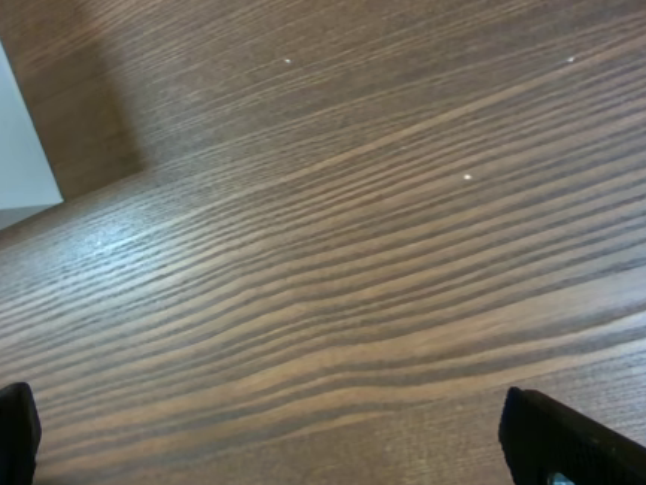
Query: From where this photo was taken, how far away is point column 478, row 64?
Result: 0.251 m
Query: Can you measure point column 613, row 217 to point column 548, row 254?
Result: 0.035 m
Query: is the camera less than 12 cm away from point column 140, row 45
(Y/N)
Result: N
